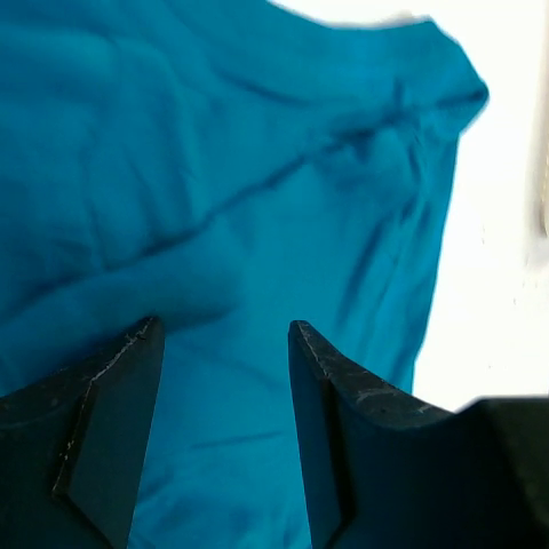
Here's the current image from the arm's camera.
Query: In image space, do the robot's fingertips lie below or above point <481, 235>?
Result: below
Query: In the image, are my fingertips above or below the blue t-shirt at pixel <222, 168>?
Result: below
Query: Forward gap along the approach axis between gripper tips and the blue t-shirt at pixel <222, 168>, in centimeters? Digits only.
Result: 5.0
